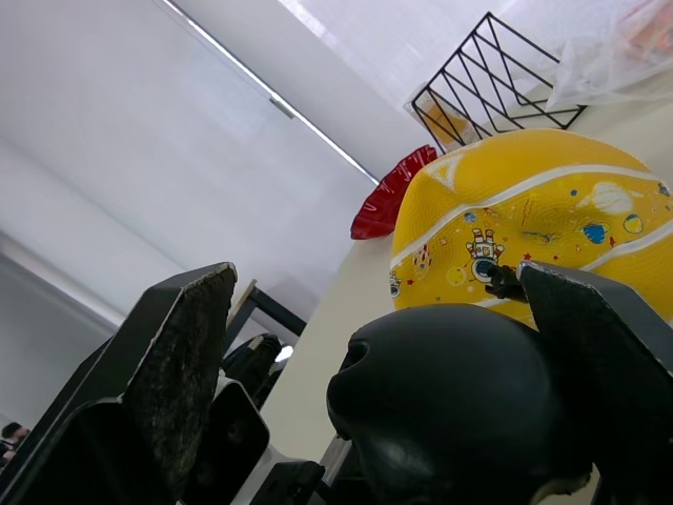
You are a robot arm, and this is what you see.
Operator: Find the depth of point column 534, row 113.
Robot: About 0.565 m
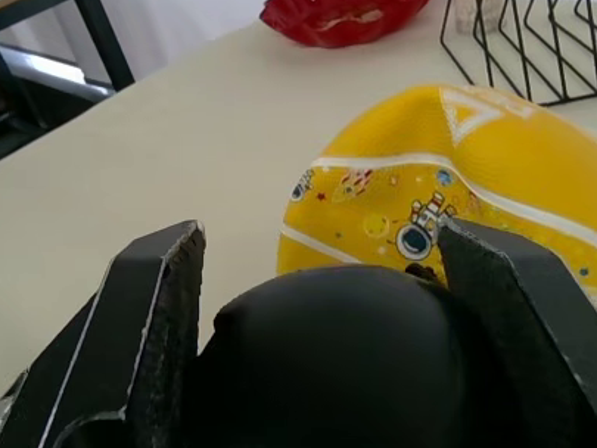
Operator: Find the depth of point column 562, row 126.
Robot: About 0.246 m
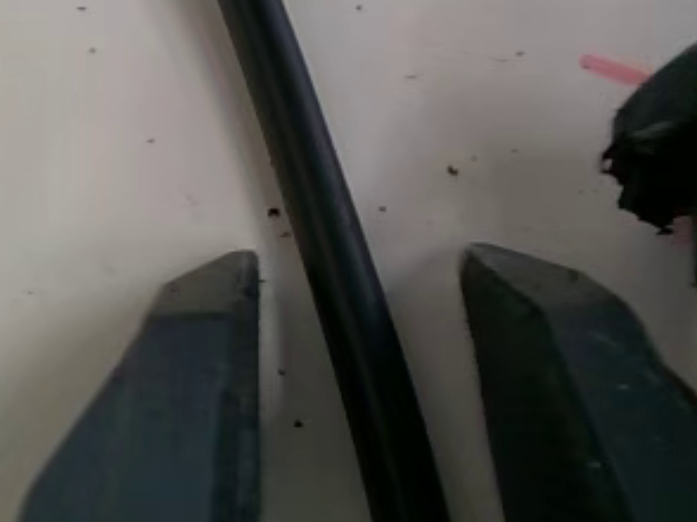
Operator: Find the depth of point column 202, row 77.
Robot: About 0.111 m
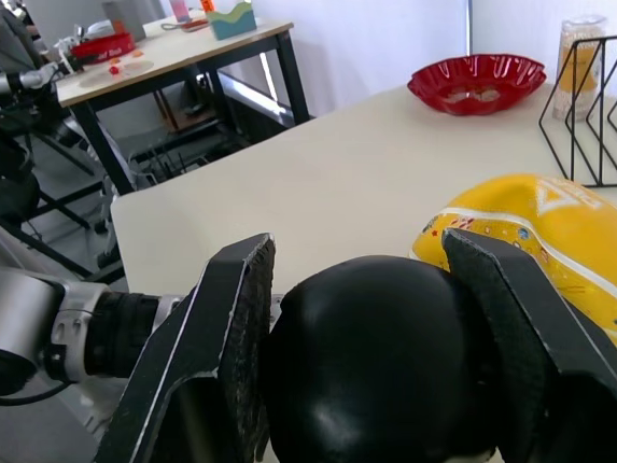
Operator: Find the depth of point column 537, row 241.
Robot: About 0.265 m
